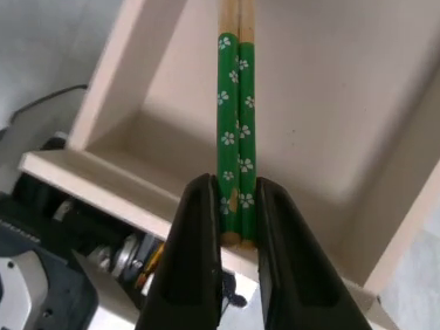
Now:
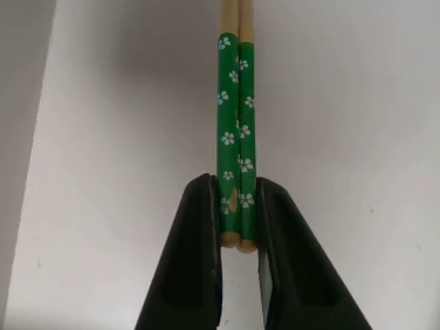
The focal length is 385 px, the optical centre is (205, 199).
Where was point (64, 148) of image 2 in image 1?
[196, 14]
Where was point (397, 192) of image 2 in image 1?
[355, 74]
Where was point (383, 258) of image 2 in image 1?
[340, 108]
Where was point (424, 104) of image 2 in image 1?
[379, 29]
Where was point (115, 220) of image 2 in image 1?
[210, 57]
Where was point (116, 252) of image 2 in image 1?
[206, 74]
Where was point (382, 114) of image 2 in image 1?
[356, 30]
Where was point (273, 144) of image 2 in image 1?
[297, 34]
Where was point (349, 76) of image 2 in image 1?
[343, 7]
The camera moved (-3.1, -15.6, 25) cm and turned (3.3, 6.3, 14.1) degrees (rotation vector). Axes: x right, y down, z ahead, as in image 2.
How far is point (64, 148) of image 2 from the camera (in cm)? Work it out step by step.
Same point in image 1: (196, 14)
Lens distortion: small
Without the rotation = (196, 14) rotated by (-3.3, -6.3, -14.1) degrees = (113, 51)
Disparity in y = 51 - 148 = -97 px
Pixels from centre = 51 - 199 = -148 px
Depth = (focal length * move down - pixels from centre * move ahead) / disparity = (385 * (-15.6) - (-148) * 25) / (-97) = (-6006 - (-3700)) / (-97) = -2306 / (-97) = 23.8 cm
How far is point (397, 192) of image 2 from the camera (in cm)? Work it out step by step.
Same point in image 1: (355, 74)
Lens distortion: small
Without the rotation = (355, 74) rotated by (-3.3, -6.3, -14.1) degrees = (276, 75)
Disparity in x = 276 - 397 = -121 px
Pixels from centre = 276 - 205 = 71 px
Depth = (focal length * move right - pixels from centre * move ahead) / disparity = (385 * (-3.1) - 71 * 25) / (-121) = (-1193.5 - 1775) / (-121) = -2968.5 / (-121) = 24.5 cm
